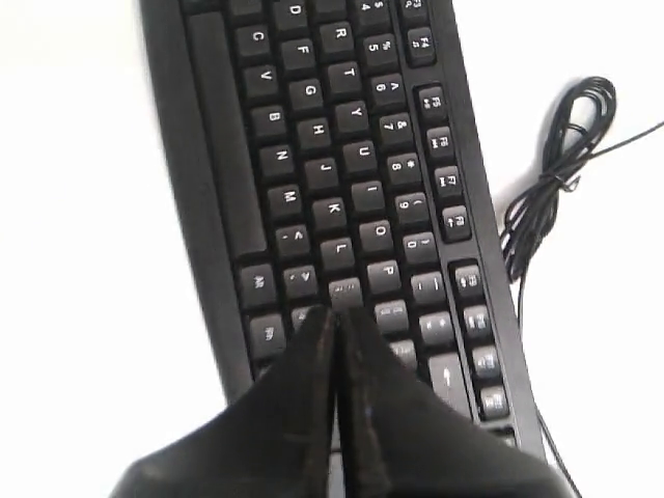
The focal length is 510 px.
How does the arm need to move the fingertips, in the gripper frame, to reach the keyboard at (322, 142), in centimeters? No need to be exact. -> left: 0 centimeters, up: 3 centimeters and forward: 13 centimeters
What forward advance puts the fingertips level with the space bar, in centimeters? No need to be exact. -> 14 centimeters
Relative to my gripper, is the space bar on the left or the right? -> left
